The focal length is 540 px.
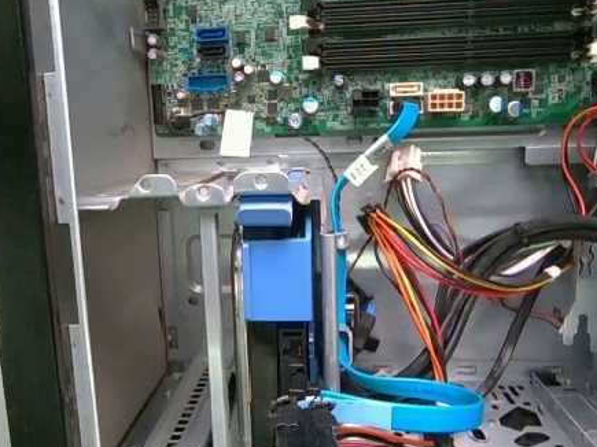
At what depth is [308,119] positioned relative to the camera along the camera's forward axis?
30.3 centimetres

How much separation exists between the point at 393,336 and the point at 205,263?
0.625ft

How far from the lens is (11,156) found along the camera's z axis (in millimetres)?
152

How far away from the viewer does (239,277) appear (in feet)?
0.574

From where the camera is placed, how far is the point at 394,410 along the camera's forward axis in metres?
0.180

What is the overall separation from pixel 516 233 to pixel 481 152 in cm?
6.4

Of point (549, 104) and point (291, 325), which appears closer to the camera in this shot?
point (291, 325)

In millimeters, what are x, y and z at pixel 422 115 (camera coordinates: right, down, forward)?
(67, -59, 300)

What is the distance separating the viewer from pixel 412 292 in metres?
0.262

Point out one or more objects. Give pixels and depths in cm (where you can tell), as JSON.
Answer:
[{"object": "disk", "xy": [279, 274], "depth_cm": 17.2}, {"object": "flat blue data cable", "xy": [431, 414]}]

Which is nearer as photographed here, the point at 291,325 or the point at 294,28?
the point at 291,325

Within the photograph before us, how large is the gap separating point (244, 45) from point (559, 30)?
16.4 centimetres

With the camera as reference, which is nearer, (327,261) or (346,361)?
(327,261)

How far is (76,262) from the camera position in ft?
0.540

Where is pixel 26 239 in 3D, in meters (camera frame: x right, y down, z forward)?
(-0.081, 0.005, 0.156)

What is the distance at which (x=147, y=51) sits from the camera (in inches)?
11.66

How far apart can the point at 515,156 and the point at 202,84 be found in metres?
0.181

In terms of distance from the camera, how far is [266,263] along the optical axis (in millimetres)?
172
